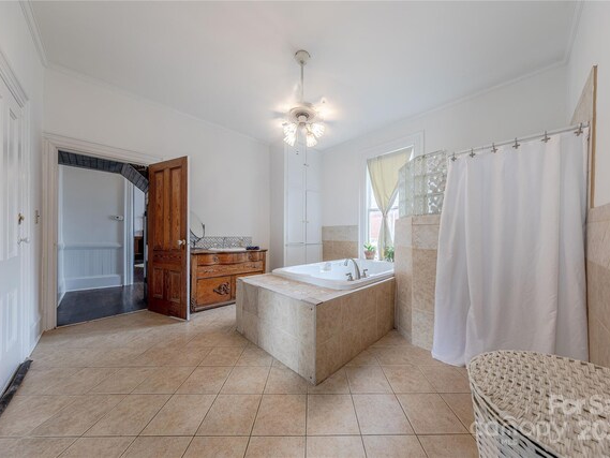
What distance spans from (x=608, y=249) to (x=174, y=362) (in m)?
2.65

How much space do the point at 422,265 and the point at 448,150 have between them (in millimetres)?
1632

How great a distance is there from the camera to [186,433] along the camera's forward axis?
1.18 meters

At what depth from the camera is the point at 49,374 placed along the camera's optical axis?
170 centimetres

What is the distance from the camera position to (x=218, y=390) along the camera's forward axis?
58.8 inches

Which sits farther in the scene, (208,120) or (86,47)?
(208,120)

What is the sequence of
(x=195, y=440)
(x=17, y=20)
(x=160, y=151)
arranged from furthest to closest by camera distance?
1. (x=160, y=151)
2. (x=17, y=20)
3. (x=195, y=440)

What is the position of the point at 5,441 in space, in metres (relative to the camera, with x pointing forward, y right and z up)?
(1.18, -1.38, -0.99)

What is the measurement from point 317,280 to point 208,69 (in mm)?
2289

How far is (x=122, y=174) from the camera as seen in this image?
4287mm

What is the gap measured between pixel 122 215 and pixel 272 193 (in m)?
2.93

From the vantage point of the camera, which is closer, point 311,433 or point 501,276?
point 311,433

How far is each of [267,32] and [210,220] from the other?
2446 mm

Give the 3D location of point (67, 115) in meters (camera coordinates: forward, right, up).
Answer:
(2.52, -2.38, 1.15)

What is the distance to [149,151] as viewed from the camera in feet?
9.93

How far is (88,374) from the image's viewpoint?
5.56 feet

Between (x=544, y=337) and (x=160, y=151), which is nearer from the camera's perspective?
(x=544, y=337)

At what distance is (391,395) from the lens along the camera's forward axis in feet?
4.63

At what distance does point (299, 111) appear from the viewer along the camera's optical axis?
2.22 m

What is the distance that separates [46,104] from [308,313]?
10.4 feet

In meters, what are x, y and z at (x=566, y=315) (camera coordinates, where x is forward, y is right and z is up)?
(1.34, 1.57, -0.52)

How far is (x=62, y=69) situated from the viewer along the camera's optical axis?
247cm

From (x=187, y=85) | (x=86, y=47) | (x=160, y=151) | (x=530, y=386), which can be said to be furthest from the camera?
(x=160, y=151)
